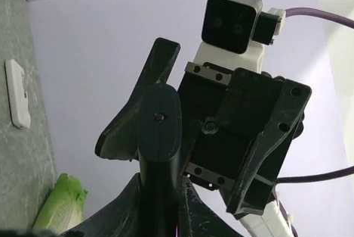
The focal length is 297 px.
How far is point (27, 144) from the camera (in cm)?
59.6
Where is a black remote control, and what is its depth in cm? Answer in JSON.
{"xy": [160, 124], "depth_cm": 9.6}
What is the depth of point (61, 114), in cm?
80.8
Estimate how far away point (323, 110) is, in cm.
90.5
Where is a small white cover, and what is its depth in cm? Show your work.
Pixel: (17, 93)
Endpoints: (13, 59), (22, 127)
Size in the image = sqrt((22 - 13)^2 + (127 - 59)^2) = 69 px
True size ≈ 13.6 cm
Depth = focal length * true size / size in the image = 297 * 13.6 / 69 = 58.5 cm
